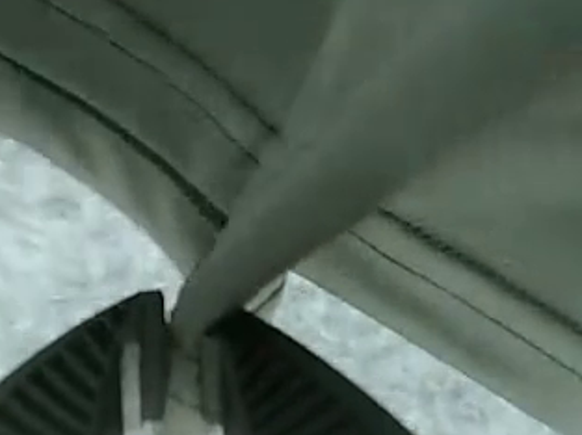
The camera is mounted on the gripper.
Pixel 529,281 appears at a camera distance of 15.7 centimeters.
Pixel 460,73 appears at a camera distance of 14.0 centimeters.
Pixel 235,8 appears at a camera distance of 14.4 centimeters.
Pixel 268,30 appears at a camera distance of 14.5 centimeters.
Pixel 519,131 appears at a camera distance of 14.8 centimeters.
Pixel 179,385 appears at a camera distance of 12.9 centimeters.
